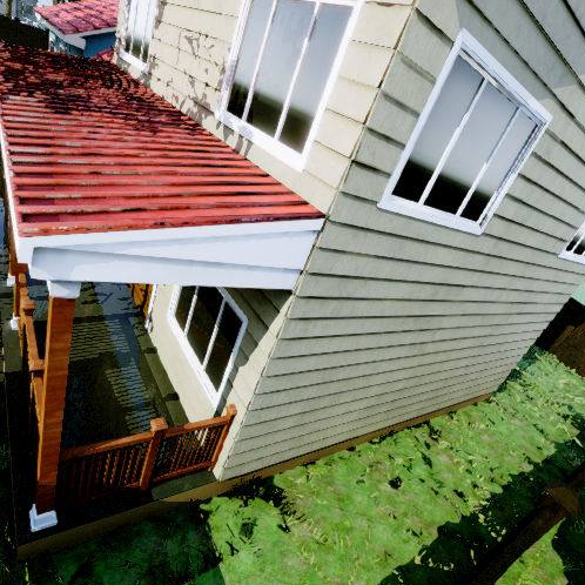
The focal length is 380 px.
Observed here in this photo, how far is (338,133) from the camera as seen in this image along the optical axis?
3095mm

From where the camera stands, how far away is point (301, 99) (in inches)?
141

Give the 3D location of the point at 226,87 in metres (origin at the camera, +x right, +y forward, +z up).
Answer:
(-0.76, 4.61, 2.37)

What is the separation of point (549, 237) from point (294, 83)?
187 inches

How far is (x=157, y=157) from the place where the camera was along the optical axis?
3641 mm

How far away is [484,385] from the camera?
8689 millimetres

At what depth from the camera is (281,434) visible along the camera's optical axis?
4.77 meters

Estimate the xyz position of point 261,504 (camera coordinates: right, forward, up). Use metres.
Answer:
(-0.41, 4.88, -2.86)

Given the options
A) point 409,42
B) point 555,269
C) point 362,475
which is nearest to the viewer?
point 409,42

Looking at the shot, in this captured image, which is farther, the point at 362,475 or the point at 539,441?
the point at 539,441

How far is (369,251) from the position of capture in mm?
3695

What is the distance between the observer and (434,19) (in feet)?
8.85

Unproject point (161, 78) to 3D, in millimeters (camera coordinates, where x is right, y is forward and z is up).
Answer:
(-2027, 6249, 3326)

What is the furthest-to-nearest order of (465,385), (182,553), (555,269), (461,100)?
(465,385) > (555,269) > (182,553) > (461,100)

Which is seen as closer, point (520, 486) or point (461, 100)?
point (461, 100)

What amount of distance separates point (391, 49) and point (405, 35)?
12cm

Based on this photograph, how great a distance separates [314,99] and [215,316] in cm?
271

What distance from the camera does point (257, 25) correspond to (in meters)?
4.18

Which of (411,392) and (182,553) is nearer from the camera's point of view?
(182,553)

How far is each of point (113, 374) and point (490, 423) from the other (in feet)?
27.1

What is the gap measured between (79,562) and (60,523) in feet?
1.57

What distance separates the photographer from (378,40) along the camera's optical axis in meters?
2.80

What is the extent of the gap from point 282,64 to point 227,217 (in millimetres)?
2035
